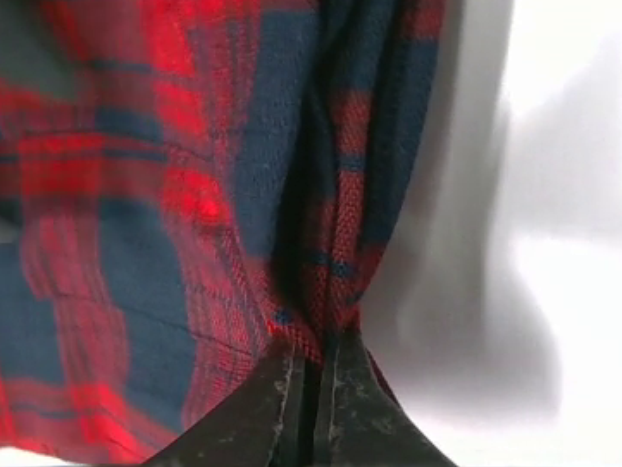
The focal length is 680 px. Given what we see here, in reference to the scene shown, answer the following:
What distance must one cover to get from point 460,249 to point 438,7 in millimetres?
63

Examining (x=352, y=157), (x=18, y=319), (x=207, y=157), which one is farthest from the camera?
(x=18, y=319)

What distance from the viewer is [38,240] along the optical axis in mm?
215

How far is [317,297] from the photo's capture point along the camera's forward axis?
0.14 metres

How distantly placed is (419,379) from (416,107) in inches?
3.48

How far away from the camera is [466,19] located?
0.505 ft

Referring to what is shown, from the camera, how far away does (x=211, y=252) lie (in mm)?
179

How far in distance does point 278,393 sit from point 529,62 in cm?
9.6

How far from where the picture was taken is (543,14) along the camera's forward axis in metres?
0.15

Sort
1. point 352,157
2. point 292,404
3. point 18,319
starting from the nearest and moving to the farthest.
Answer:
1. point 292,404
2. point 352,157
3. point 18,319

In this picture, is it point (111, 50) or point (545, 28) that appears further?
point (111, 50)

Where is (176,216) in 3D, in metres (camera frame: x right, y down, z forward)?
(-0.036, -0.005, 0.186)

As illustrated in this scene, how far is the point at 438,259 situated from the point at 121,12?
4.05 inches

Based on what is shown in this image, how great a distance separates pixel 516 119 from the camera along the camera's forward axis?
0.16m

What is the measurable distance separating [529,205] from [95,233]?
0.411 feet

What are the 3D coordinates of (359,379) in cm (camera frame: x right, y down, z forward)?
(0.8, 2.4, 10.7)

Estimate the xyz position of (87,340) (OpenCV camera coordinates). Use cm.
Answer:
(-7.3, 3.5, 22.1)

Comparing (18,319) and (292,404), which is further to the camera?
(18,319)

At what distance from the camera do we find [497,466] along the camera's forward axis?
0.20 meters

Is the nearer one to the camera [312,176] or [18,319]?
[312,176]

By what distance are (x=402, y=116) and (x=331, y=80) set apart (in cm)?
1.8

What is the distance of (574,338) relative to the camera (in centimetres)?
17.0

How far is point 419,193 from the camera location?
6.92 inches
